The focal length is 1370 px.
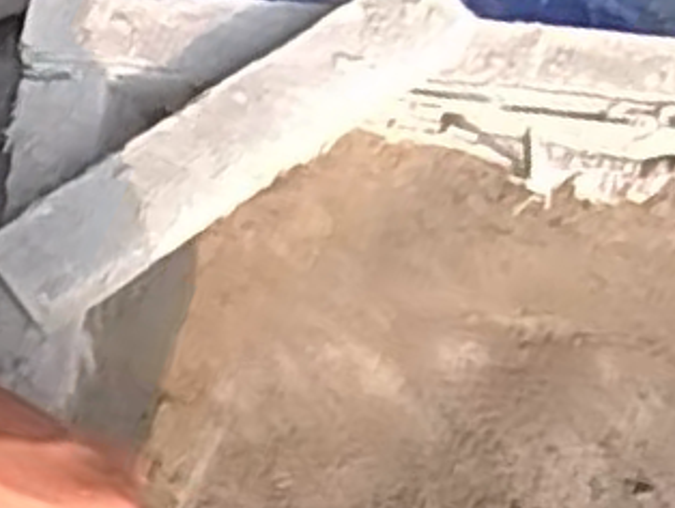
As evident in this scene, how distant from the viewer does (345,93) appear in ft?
2.29

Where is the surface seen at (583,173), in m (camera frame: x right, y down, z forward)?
(0.144, -0.048, 0.808)

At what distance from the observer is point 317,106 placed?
0.69m

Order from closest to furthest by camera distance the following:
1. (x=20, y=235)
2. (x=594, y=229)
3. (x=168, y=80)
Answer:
(x=20, y=235), (x=168, y=80), (x=594, y=229)

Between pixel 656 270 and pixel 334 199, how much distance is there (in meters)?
0.21

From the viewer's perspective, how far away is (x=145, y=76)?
73.5 cm

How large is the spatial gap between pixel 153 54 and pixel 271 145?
0.10m

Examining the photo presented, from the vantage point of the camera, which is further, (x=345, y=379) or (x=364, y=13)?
(x=345, y=379)

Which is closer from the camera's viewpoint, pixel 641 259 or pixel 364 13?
pixel 364 13

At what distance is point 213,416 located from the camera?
0.89 meters

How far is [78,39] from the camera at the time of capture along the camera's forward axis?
735 millimetres

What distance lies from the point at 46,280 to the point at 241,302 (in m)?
0.23

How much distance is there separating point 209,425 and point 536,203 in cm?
25.4

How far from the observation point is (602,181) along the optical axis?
813 millimetres

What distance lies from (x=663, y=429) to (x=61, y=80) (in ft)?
1.63

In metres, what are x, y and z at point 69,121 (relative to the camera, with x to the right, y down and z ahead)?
(-0.143, -0.070, 0.722)

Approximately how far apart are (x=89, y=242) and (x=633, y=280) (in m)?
0.39

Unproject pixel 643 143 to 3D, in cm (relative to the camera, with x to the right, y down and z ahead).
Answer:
(17.1, -6.2, 76.9)

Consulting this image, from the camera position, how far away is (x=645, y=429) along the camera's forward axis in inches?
38.24

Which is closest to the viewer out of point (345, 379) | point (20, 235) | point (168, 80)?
point (20, 235)

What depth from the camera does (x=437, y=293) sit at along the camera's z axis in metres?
0.91

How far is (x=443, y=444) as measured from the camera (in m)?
0.96
